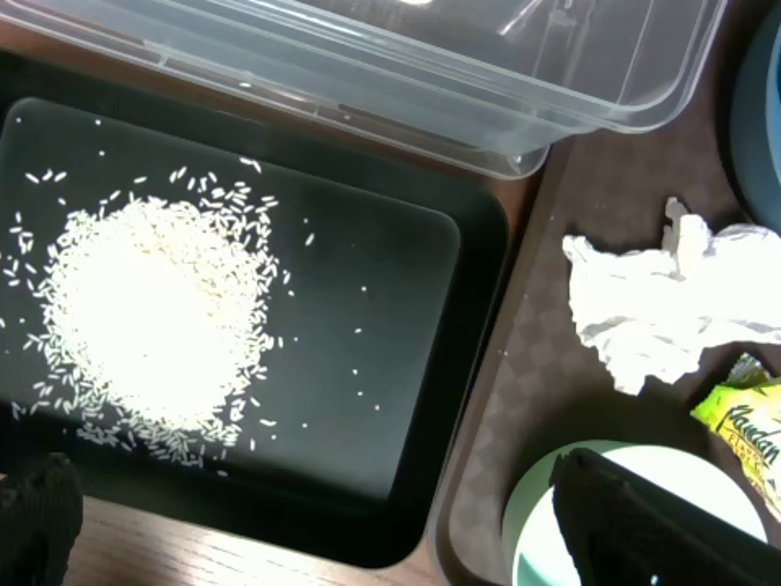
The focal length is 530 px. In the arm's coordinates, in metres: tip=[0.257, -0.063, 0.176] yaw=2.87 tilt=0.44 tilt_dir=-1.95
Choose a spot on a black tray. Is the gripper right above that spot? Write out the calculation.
Black tray: pixel (326, 494)
Where the gripper would land: (294, 353)
Gap right in the picture ~ 0.017 m
Gap up in the picture ~ -0.075 m
Picture right, in the arm's axes = (cos(yaw), sin(yaw)) = (cos(2.87), sin(2.87)) = (-0.963, 0.268)
Picture up, in the arm's axes = (-sin(yaw), cos(yaw)) = (-0.268, -0.963)
Move = gap right * picture right + gap up * picture up = 0.017 * (-0.963, 0.268) + (-0.075) * (-0.268, -0.963) = (0.004, 0.077) m
New position = tip + move = (0.257, -0.063) + (0.004, 0.077) = (0.261, 0.014) m
Distance to move = sqrt(0.004**2 + 0.077**2) = 0.077 m
Lined up (within 0.02 m)? 0.077 >= 0.02, so no
